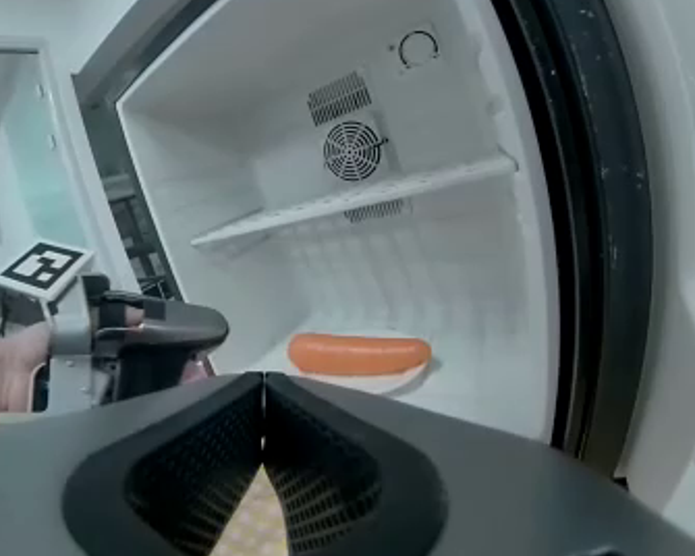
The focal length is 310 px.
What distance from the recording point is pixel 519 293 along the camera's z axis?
15.24 inches

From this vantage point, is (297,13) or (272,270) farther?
(272,270)

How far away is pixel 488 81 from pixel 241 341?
39.7cm

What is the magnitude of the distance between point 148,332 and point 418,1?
40.4 centimetres

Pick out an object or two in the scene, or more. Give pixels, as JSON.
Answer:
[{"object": "sausage", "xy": [359, 351]}]

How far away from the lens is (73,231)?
1.297m

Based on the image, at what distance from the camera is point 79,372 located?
152 millimetres

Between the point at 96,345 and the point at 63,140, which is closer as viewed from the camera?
the point at 96,345

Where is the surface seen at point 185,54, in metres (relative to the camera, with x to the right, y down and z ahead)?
(-0.135, -0.198, 0.209)

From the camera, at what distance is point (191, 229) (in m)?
0.347

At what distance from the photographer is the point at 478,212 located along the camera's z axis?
1.217 feet

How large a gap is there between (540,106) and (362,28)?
10.26 inches

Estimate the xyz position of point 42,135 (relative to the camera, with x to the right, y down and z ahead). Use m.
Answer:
(-1.655, -0.756, 1.094)

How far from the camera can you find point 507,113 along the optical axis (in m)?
0.162

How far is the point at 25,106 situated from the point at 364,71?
2.109 metres

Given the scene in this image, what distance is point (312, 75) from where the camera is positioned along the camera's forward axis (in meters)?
0.358

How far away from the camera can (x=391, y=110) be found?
0.350 metres

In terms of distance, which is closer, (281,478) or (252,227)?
(281,478)
